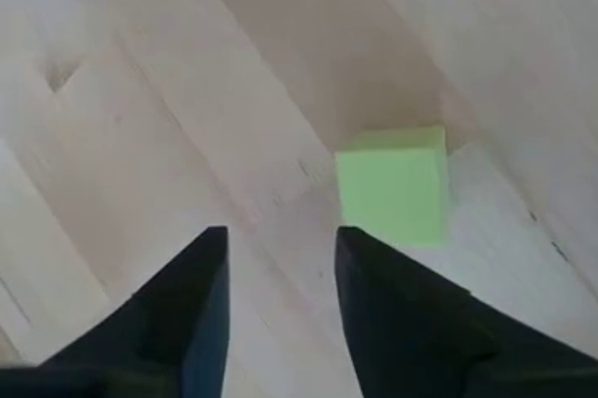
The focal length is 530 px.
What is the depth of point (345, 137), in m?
0.187
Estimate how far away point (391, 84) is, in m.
0.174
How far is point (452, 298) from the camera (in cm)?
7.3
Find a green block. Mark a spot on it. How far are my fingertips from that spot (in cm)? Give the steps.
Where the fingertips would meet: at (287, 252), depth ≈ 10.9 cm
Green block: at (394, 188), depth ≈ 16.5 cm
Ahead = object depth − fingertip depth = 16.5 − 10.9 = 5.6 cm
Right of the fingertips ≈ 3.9 cm
Down from the fingertips ≈ -1.0 cm
Straight-line distance = √(ahead² + right² + down²) = √(5.6² + 3.9² + (-1.0)²) = 6.9 cm
